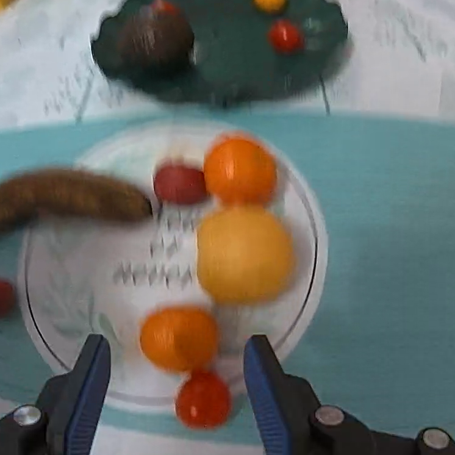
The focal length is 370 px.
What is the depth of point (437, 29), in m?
0.281
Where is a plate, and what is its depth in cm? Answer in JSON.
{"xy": [234, 68], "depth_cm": 28.9}
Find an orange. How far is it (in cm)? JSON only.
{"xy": [241, 167], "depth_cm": 20.4}
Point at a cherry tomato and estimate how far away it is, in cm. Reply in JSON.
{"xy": [204, 401], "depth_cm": 16.7}
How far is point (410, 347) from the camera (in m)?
0.174
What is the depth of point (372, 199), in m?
0.218
